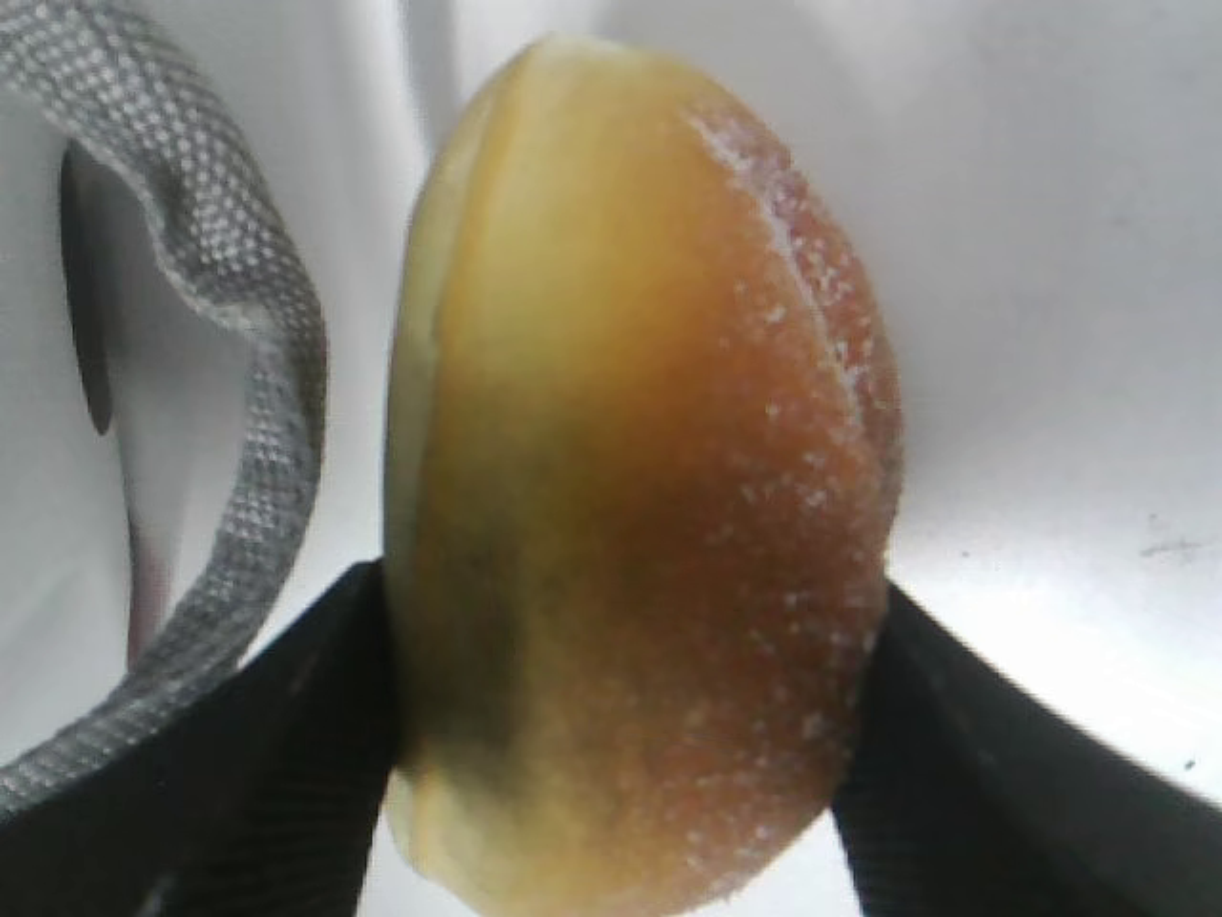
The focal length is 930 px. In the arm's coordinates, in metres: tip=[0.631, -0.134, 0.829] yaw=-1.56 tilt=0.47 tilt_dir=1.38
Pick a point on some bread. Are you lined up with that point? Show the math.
Bread: at (650, 518)
Going straight down, the gripper lands at: (606, 620)
Gap right in the picture ≈ 0.015 m
Gap up in the picture ≈ 0.028 m
Picture right, in the arm's axes = (cos(yaw), sin(yaw)) = (cos(-1.56), sin(-1.56)) = (0.011, -1.000)
Picture up, in the arm's axes = (-sin(yaw), cos(yaw)) = (1.000, 0.011)
Move = gap right × picture right + gap up × picture up = 0.015 × (0.011, -1.000) + 0.028 × (1.000, 0.011) = (0.028, -0.015) m
Goal = tip + move = (0.631, -0.134) + (0.028, -0.015) = (0.659, -0.149) m
Distance to move = √(0.028² + (-0.015)²) = 0.032 m
Lined up (within 0.02 m)? 0.032 ≥ 0.02, so no
